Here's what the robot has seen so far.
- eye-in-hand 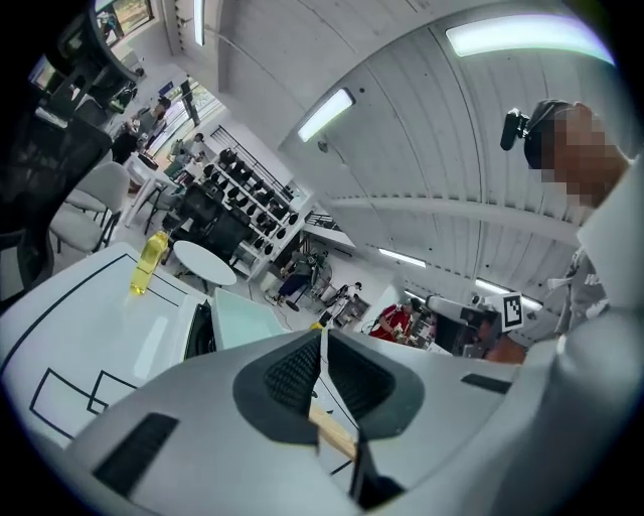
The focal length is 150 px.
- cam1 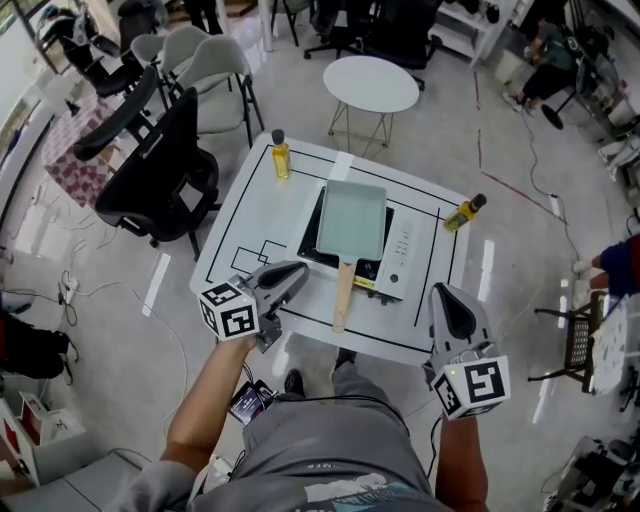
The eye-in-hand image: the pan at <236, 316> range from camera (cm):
31
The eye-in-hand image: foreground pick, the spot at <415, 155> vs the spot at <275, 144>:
spot at <415, 155>
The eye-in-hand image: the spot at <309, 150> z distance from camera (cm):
267
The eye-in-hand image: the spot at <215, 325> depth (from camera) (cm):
22
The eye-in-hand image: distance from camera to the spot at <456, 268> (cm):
262
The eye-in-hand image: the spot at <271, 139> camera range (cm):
281
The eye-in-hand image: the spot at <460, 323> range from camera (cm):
19
